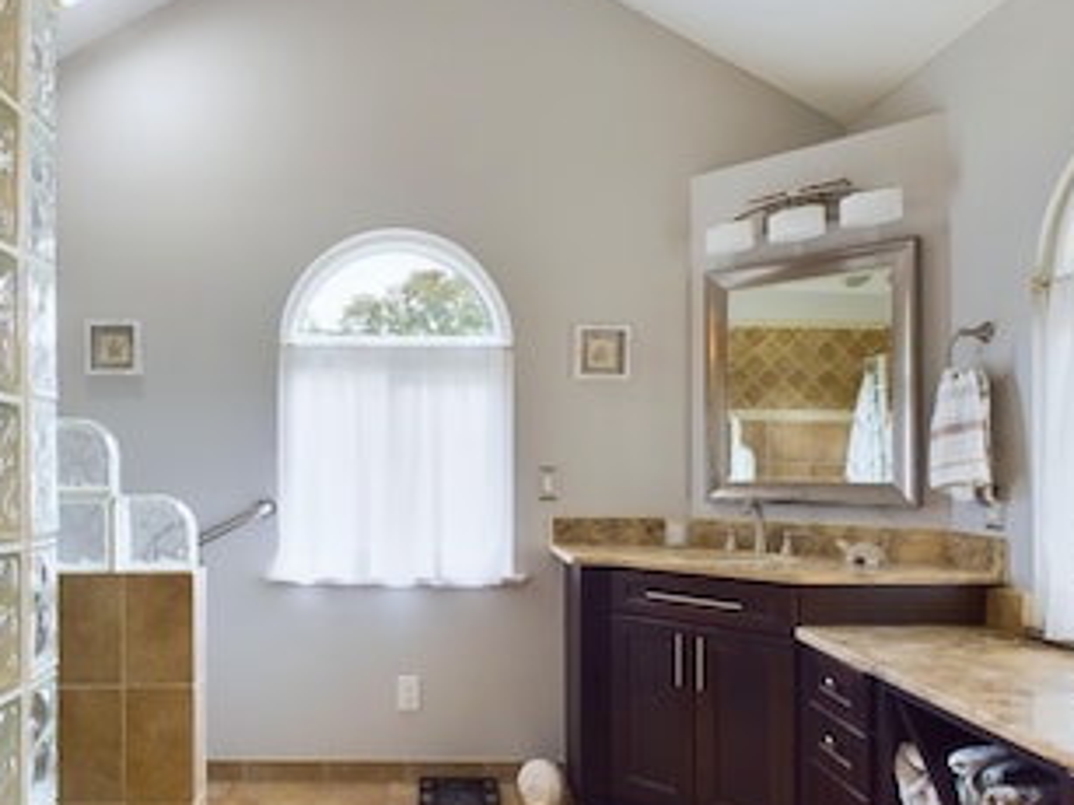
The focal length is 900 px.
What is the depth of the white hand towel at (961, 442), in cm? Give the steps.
Edges: (957, 367), (961, 500)
Actual size ≈ 39.0 cm
Size in the image = √((961 − 957)² + (500 − 367)²) = 133 px
Distance from the camera = focal length × actual size / size in the image = 900 × 39.0 / 133 = 263.9 cm
